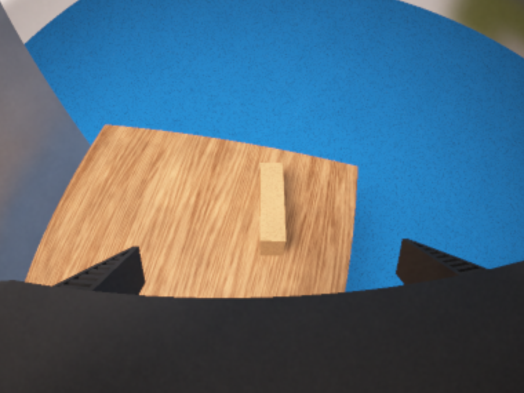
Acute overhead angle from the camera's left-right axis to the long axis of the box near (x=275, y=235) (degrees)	90
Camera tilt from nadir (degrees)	29
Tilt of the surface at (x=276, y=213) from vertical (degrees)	90
